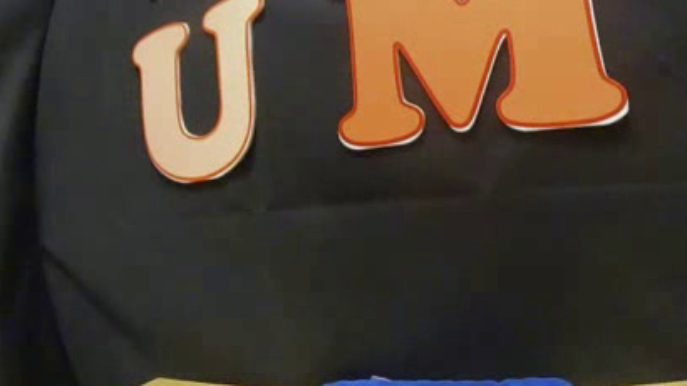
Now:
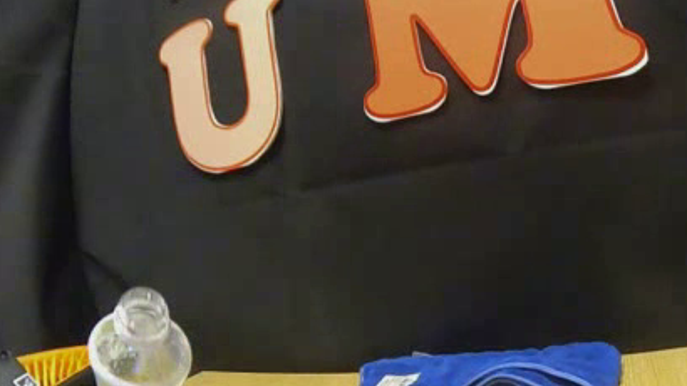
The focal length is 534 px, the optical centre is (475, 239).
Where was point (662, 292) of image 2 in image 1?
[620, 333]
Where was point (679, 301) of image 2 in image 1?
[636, 342]
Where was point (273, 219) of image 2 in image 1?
[239, 234]
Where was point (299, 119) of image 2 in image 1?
[270, 137]
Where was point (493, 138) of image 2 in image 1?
[466, 175]
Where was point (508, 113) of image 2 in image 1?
[483, 151]
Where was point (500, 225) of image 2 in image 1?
[465, 260]
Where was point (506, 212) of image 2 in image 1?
[473, 247]
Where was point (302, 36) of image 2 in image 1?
[280, 51]
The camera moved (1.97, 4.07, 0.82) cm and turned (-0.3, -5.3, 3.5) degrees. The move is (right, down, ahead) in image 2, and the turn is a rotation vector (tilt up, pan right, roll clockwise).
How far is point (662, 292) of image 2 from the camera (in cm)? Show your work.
Same point in image 1: (620, 333)
Lens distortion: too large to triangulate
Estimated depth ≈ 56.2 cm
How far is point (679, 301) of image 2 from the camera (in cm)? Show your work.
Same point in image 1: (636, 342)
Lens distortion: too large to triangulate
Estimated depth ≈ 55.9 cm
